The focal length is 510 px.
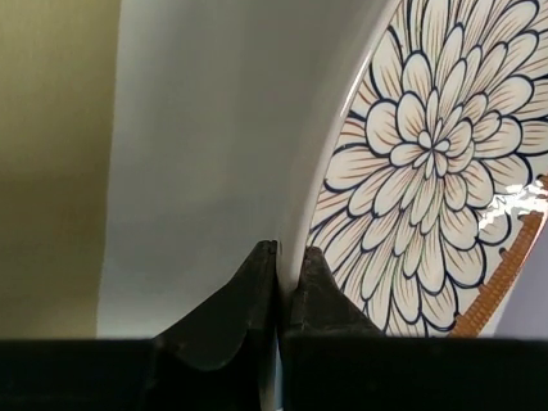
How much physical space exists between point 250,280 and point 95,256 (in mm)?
92

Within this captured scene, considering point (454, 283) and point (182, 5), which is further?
point (454, 283)

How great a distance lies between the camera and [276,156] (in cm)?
22.5

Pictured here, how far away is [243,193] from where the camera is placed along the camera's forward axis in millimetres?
219

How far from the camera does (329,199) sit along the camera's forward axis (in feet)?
0.50

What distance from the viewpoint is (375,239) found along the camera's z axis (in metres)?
0.18

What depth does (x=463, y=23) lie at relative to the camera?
16.7 cm

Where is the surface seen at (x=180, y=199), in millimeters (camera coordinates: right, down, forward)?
(-36, -2, 196)

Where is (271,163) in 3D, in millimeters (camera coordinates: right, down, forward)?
(-1, -19, 224)

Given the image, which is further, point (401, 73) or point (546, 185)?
point (546, 185)

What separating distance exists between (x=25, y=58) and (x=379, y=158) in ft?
0.36

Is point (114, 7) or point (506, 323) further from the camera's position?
point (506, 323)

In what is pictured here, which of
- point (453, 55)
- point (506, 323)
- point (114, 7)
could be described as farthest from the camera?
point (506, 323)

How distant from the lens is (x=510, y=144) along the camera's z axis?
21.7cm

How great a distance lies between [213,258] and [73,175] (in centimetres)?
7.7

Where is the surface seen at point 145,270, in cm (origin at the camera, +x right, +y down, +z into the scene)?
(-5.0, 2.5, 20.2)

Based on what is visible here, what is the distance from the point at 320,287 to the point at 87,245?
0.10 m

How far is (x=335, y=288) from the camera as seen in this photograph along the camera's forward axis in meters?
0.11

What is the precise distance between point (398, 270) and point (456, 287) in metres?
0.04

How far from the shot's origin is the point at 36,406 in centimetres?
3.3

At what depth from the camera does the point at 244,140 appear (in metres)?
0.21

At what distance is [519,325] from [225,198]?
2.207 feet

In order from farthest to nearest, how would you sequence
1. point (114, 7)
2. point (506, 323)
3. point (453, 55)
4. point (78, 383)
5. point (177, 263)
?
1. point (506, 323)
2. point (177, 263)
3. point (453, 55)
4. point (114, 7)
5. point (78, 383)
